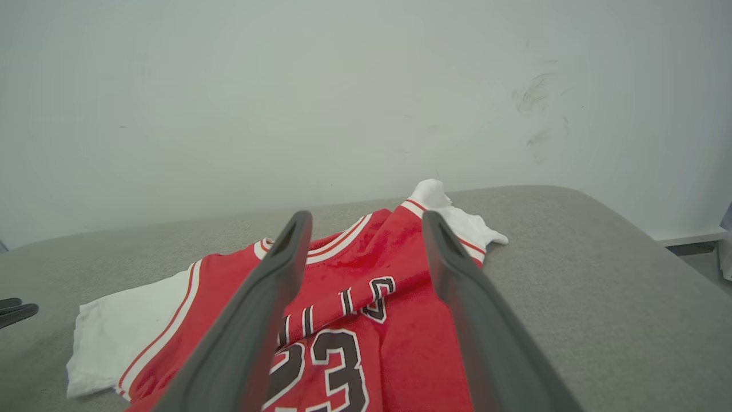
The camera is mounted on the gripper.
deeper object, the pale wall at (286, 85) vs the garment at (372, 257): pale wall
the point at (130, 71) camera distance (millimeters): 519
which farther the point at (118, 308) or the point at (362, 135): point at (362, 135)
